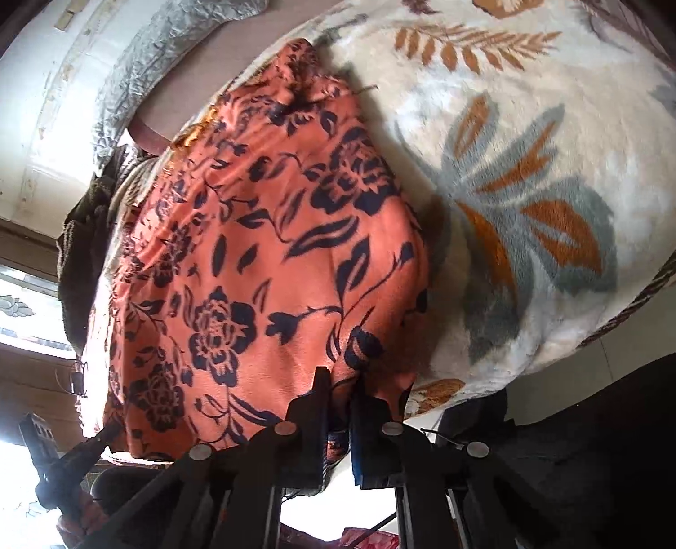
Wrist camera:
Range to point (x=425, y=121)?
(A) 14.6 centimeters (B) 9.7 centimeters
(A) 14.6 centimeters
Point (x=135, y=307) is less than 20 centimeters from camera, true?
(A) No (B) Yes
(A) No
Let me know the depth of point (x=227, y=317).
(A) 17.5 centimeters (B) 9.2 centimeters
(A) 17.5 centimeters
Which of point (x=363, y=173) and point (x=297, y=399) is at the front, depth-wise?
(A) point (x=363, y=173) (B) point (x=297, y=399)
(B) point (x=297, y=399)
If I'm looking through this camera, how far away is point (x=503, y=205)?
(A) 11.7 centimeters (B) 17.5 centimeters
(A) 11.7 centimeters
